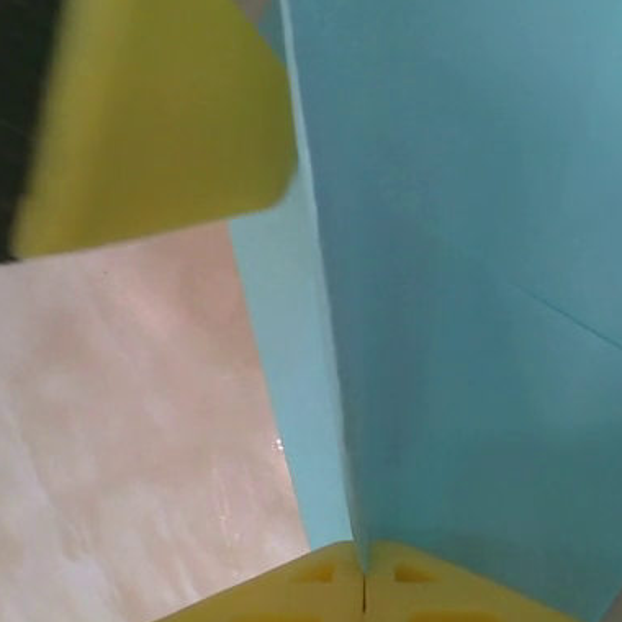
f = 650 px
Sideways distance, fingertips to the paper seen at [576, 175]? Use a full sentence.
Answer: To be in line with the paper seen at [576, 175], the fingertips should slide 1.2 in to the right.
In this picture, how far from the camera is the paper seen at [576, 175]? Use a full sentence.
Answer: The photo places the paper seen at [576, 175] at a depth of 3.5 in.
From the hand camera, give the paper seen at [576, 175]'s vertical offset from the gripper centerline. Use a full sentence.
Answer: Aligning the fingers with the paper seen at [576, 175], as seen in the wrist camera, takes a vertical move of 2.1 in up.
